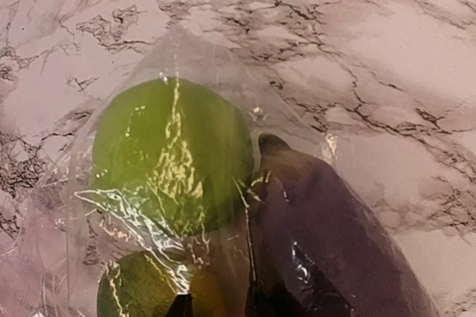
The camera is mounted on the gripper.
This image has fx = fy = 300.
- Which of the two gets the smaller horizontal pixel coordinate, the dark purple eggplant at (310, 271) or the round green fruit at (173, 160)?
A: the round green fruit B: the dark purple eggplant
- A
- A curtain is lowered over the photo from its top edge. Which of the dark purple eggplant at (310, 271) or the round green fruit at (173, 160) gets covered first?
A: the dark purple eggplant B: the round green fruit
- B
- Ranked by vertical place in the image, with rank 1 nearest the top edge, which of the round green fruit at (173, 160) or the dark purple eggplant at (310, 271) has the lower-numbered rank?
A: the dark purple eggplant B: the round green fruit
- B
- If the round green fruit at (173, 160) started tipping sideways toward the dark purple eggplant at (310, 271), which side of the round green fruit at (173, 160), left or right as the camera sees it, would need a brace?
A: left B: right
- B
